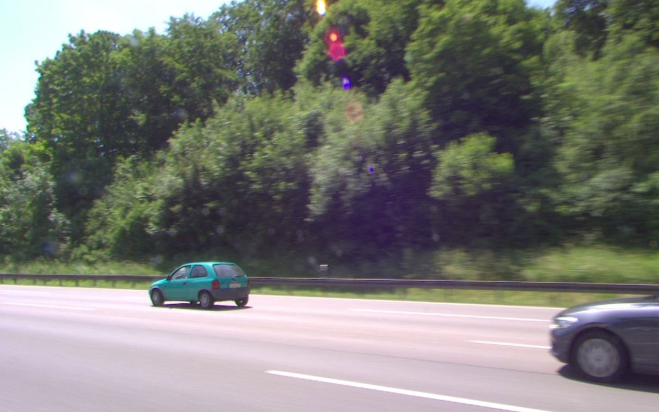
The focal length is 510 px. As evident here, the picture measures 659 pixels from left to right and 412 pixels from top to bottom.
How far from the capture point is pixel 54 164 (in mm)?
56336

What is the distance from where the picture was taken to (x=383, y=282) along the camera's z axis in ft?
66.9

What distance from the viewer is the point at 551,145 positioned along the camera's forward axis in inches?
1057

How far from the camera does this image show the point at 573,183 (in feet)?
76.1

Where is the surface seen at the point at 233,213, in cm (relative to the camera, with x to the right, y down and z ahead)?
(-596, 48, 3363)

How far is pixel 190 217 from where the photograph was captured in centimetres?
3542

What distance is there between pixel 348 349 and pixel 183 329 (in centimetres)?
448

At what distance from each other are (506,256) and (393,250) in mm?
6101

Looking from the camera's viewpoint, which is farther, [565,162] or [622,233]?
[565,162]

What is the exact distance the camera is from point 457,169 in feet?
77.6

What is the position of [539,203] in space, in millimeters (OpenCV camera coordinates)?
(9530, -150, 22462)

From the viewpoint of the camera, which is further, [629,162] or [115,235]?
[115,235]

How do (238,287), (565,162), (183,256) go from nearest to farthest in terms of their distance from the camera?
(238,287)
(565,162)
(183,256)

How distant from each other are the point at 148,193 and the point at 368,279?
939 inches

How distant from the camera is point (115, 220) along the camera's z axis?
44.0 m

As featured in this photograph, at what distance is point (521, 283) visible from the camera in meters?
19.8

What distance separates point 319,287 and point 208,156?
15451 mm

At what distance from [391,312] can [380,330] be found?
395 cm

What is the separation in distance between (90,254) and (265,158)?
2020 cm

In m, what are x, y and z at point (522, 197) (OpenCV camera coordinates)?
(9.04, -0.42, 23.31)

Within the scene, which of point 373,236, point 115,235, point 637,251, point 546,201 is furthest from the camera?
point 115,235

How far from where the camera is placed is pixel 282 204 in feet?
98.8

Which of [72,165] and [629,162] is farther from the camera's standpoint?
[72,165]
